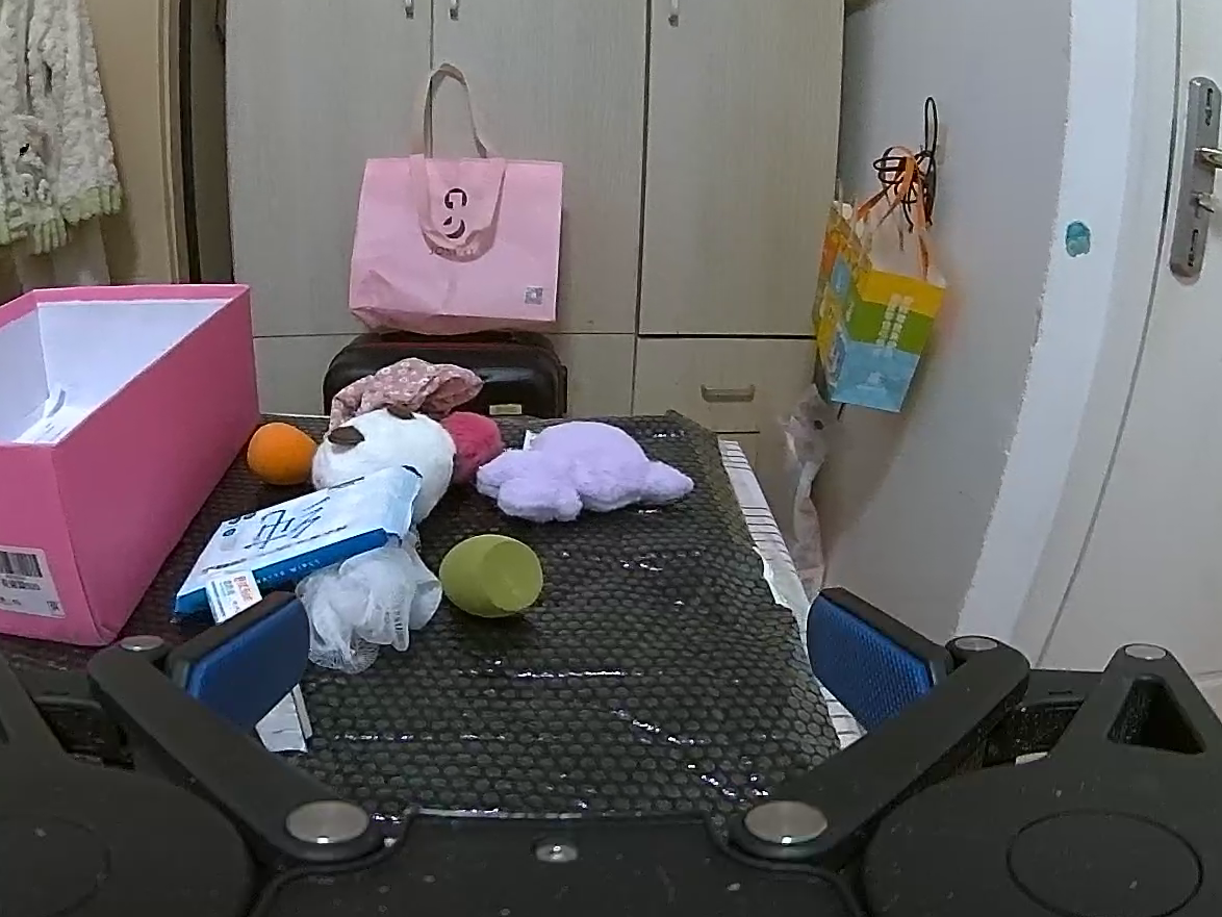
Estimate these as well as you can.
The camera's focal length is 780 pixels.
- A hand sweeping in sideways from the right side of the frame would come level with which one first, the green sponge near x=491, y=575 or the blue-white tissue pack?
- the green sponge
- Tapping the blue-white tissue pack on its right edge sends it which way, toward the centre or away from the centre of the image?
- away from the centre
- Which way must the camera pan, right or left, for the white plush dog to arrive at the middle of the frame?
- left
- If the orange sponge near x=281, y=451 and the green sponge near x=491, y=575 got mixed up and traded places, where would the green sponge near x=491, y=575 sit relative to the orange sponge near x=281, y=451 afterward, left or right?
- left
